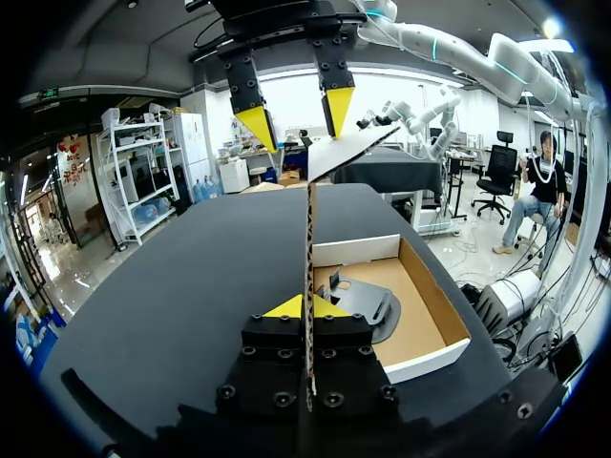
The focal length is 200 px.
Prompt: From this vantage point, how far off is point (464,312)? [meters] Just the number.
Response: 0.168

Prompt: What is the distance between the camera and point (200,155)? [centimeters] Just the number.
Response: 374.8

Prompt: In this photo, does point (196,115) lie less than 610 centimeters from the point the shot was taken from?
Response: Yes

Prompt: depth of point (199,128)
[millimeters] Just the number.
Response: 3664

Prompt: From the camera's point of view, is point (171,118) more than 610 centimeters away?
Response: No

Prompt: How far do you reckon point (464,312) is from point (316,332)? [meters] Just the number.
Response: 0.213

